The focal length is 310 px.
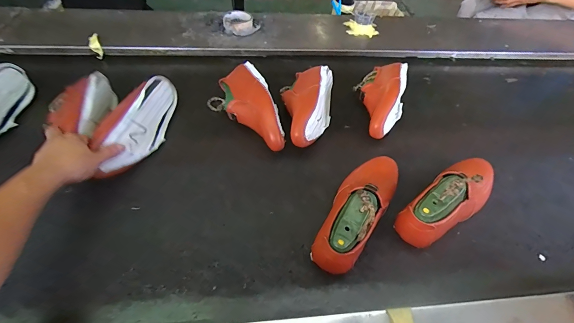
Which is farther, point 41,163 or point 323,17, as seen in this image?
point 323,17

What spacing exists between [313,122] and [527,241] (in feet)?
1.494

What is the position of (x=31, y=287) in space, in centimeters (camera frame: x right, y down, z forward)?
(-38.9, 19.2, 47.3)

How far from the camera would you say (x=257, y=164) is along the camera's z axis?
0.629m

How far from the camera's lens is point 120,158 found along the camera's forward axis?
1.894 feet

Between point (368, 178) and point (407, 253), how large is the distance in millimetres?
146

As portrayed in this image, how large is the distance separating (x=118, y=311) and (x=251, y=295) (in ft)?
0.626

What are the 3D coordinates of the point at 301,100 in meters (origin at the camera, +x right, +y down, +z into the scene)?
(0.030, -0.131, 0.663)

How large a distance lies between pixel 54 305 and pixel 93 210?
149 mm

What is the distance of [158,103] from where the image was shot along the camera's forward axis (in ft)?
2.200

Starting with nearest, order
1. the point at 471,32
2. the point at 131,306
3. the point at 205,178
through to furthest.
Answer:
1. the point at 131,306
2. the point at 205,178
3. the point at 471,32

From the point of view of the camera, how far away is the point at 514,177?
2.214ft

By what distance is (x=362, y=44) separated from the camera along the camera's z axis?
1024mm

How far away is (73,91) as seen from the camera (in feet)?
2.270

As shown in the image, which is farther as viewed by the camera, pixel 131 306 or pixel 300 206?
pixel 300 206

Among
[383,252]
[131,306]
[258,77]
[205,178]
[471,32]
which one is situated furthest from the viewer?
[471,32]

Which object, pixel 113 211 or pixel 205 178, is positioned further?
pixel 205 178

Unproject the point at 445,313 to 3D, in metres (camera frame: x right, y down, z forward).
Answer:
(0.229, 0.219, 0.447)

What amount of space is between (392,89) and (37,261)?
737 mm

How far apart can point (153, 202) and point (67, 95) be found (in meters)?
0.354

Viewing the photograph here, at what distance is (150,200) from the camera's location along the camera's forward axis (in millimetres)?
577

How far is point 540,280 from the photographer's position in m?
0.522

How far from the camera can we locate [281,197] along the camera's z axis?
0.590 metres
